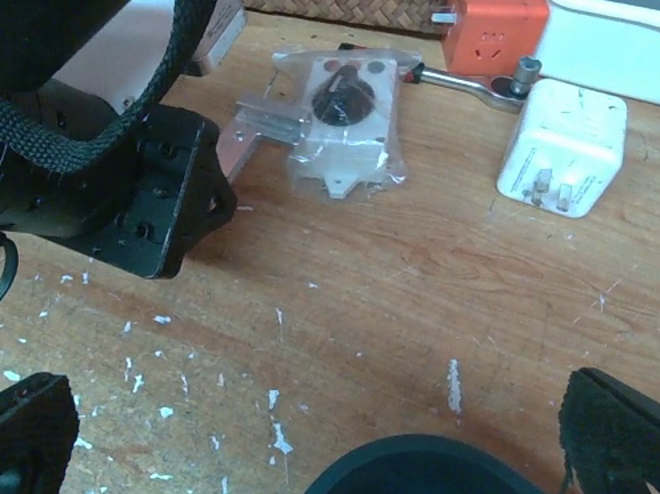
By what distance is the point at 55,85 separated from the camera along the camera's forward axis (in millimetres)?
166

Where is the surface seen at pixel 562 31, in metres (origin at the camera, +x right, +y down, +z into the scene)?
(0.166, -0.155, 0.365)

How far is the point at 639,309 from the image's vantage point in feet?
0.970

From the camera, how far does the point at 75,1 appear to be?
0.352 ft

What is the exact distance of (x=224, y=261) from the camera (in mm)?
298

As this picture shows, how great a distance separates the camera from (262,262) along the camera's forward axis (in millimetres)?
299

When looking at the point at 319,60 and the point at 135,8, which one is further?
the point at 319,60

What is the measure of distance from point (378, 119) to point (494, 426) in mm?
179

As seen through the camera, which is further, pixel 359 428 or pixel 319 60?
pixel 319 60

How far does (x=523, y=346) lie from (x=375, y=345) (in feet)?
0.258

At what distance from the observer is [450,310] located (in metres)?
0.289

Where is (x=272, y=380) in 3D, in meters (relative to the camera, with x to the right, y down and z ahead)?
(-0.029, 0.066, 0.262)

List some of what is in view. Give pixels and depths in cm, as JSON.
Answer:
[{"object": "bracket", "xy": [258, 125], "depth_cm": 31.6}, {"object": "bag", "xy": [344, 119], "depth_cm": 30.7}]

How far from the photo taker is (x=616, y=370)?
0.903 feet

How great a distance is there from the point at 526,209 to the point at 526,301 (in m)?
0.067

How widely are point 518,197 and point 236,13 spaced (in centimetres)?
20.5

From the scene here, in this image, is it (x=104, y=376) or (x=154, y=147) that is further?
(x=104, y=376)

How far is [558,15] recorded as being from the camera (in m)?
0.357
